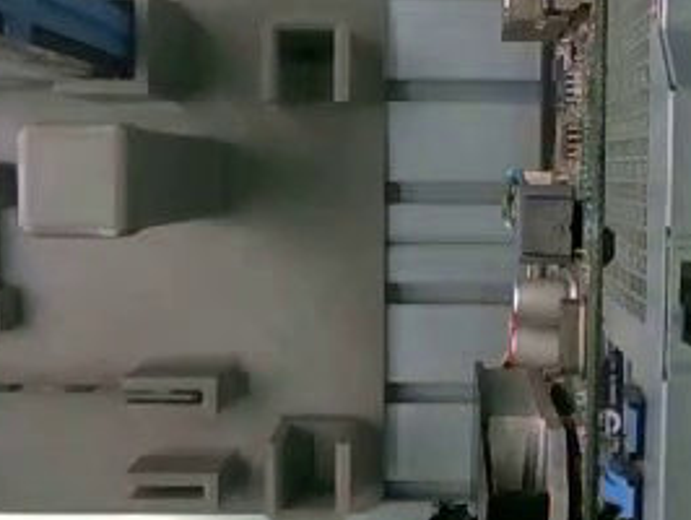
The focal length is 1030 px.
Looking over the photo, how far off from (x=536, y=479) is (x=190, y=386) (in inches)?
10.47

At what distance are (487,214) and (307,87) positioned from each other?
8.5cm

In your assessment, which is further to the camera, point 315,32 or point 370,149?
point 370,149

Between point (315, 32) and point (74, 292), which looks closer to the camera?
point (315, 32)

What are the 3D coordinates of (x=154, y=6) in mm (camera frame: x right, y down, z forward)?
(-66, -89, 368)

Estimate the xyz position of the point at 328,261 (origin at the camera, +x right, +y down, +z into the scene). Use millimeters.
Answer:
(-6, 0, 402)

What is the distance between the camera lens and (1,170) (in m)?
0.40

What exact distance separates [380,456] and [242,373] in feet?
0.21

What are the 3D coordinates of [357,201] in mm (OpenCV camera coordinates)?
(5, -23, 398)

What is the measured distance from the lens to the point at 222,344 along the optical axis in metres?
0.41

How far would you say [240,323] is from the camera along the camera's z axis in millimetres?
407

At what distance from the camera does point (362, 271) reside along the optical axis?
400 millimetres

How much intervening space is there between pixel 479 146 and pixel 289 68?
0.08m

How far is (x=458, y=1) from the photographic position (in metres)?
0.39

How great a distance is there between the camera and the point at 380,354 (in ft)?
1.32

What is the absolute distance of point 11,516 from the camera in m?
0.43

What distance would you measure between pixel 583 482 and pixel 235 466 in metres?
0.29

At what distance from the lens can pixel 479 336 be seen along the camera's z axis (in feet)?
1.32

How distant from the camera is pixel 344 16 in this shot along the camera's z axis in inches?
15.49

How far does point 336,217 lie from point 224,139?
2.05 inches

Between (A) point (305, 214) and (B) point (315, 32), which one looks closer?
(B) point (315, 32)
